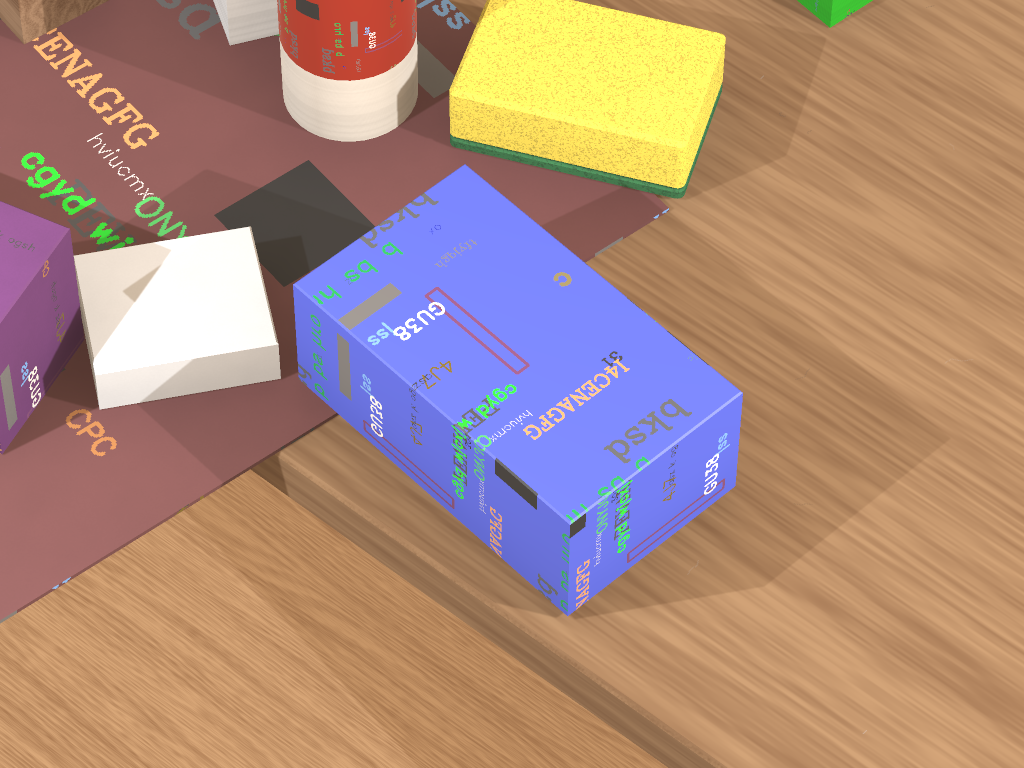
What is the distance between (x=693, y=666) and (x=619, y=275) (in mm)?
202

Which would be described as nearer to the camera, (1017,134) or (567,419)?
(567,419)

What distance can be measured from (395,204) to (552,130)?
2.97 inches

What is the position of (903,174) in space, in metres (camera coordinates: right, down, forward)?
(0.171, -0.092, 1.754)

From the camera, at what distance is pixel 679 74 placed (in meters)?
1.737

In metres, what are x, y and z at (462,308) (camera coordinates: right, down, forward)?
(-0.020, -0.031, 1.622)

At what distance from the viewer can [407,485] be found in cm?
165.0

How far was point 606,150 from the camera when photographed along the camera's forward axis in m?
1.729

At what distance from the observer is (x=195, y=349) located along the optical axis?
1659 mm

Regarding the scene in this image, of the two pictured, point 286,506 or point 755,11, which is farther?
point 286,506

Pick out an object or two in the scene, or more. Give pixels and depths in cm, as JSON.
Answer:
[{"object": "box", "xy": [176, 317], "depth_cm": 166.9}]

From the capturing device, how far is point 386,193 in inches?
68.63

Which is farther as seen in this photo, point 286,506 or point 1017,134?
point 286,506

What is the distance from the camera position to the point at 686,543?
1633mm

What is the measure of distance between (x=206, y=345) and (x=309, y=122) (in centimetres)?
14.5

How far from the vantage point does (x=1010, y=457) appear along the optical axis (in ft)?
5.447

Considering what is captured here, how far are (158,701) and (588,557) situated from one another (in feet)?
2.929

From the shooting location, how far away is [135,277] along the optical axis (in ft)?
5.518
